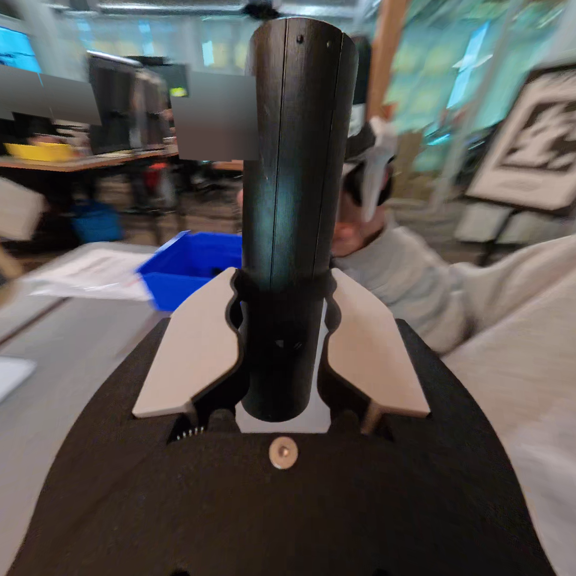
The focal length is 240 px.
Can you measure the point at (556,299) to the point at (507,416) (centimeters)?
My estimate is 13 centimeters.
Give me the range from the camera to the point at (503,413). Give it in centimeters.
It's 25 centimeters away.
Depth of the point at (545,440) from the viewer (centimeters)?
It's 22 centimeters away.
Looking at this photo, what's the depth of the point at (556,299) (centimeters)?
About 24 centimeters from the camera.
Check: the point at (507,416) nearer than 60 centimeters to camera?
Yep.
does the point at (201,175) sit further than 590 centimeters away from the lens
Nope.
